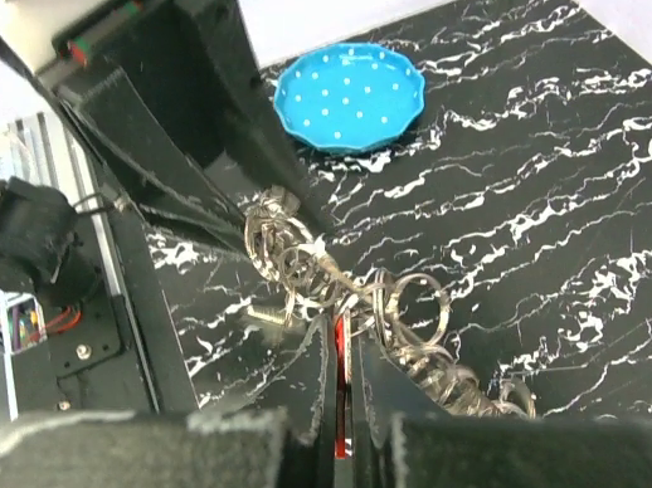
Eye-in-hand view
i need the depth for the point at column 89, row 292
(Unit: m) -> 0.533m
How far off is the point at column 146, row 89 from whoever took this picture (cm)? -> 20.3cm
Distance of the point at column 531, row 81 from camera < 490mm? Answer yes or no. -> no
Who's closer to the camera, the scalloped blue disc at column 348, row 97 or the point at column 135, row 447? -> the point at column 135, row 447
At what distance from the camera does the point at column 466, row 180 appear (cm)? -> 58.3cm
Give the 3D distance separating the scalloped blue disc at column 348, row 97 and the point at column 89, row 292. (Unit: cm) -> 39.5cm
